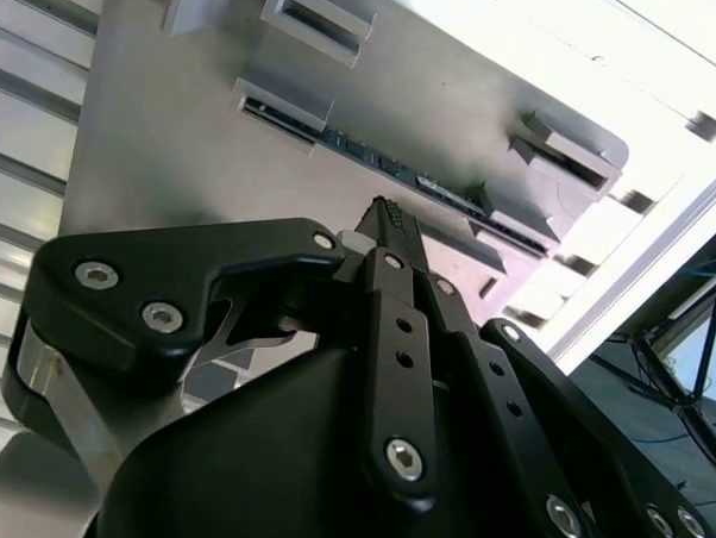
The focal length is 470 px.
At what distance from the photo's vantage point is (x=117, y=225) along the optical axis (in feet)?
0.740

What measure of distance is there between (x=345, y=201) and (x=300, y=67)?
0.061 m

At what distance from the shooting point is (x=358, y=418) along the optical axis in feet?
0.238

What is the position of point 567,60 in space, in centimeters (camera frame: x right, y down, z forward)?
(8.3, -8.3, 18.5)

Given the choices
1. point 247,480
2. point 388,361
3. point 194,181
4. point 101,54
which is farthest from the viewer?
point 194,181

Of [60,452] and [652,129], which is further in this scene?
[652,129]

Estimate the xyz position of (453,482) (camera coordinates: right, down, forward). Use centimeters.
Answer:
(1.5, 3.4, 7.5)

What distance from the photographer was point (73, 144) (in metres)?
0.210

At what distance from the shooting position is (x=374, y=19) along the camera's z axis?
173 mm

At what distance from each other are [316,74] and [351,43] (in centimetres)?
2.8

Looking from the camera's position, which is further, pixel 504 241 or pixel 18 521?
pixel 504 241

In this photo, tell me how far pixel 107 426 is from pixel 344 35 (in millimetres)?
141

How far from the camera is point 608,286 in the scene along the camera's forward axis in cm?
24.4

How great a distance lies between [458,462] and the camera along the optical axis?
0.080 meters

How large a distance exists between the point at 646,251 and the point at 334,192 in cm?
15.7

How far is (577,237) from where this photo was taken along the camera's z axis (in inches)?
9.00

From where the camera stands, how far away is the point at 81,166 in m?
0.210

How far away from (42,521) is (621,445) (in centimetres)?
13.0

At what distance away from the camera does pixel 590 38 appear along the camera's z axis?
18.1 centimetres

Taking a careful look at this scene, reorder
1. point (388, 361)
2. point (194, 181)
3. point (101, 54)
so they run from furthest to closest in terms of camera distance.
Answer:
point (194, 181), point (101, 54), point (388, 361)

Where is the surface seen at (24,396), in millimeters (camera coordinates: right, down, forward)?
(-60, 23, 84)

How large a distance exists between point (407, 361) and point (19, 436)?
0.101m

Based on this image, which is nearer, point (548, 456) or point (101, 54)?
point (548, 456)
